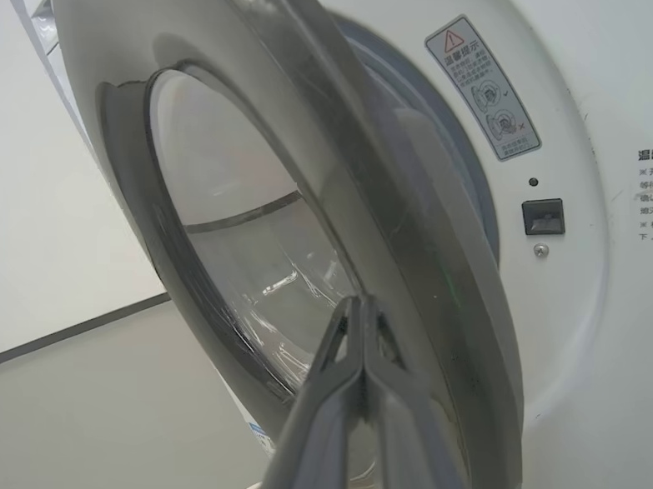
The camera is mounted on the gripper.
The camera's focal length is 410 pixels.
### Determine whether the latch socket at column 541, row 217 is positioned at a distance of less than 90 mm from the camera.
No.

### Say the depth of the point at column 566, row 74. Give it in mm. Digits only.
165

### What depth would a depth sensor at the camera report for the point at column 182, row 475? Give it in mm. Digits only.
799

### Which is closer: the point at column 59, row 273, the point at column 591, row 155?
point at column 591, row 155

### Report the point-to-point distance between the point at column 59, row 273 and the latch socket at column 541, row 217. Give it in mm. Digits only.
1856

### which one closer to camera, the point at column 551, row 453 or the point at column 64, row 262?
point at column 551, row 453

